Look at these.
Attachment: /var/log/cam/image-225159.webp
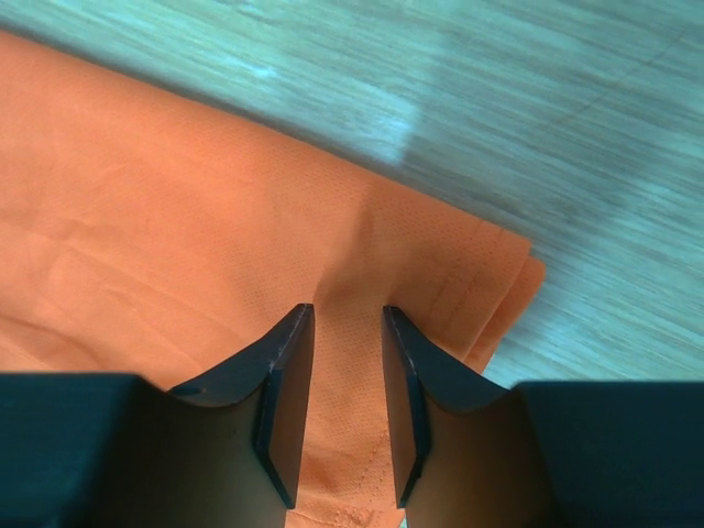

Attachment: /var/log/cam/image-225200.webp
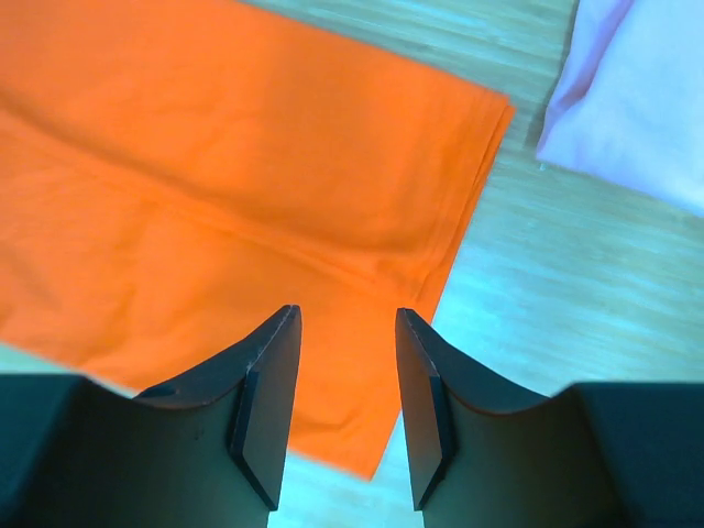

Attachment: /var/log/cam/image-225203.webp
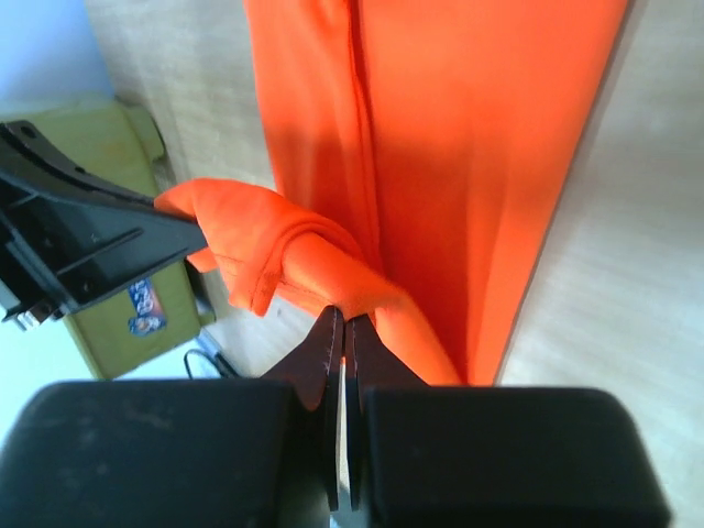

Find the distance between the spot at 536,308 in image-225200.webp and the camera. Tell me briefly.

That's 29.7 centimetres.

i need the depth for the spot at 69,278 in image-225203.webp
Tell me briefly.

About 22.8 centimetres from the camera.

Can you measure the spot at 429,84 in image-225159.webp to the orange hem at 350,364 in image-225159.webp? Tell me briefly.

About 9.6 centimetres, straight-line.

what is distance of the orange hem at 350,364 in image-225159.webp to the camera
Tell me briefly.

That's 15.5 centimetres.

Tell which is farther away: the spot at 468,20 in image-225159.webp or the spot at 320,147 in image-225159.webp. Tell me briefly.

the spot at 320,147 in image-225159.webp

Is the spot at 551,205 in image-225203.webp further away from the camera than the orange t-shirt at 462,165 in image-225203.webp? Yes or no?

No.

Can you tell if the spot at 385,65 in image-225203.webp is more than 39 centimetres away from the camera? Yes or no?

No.

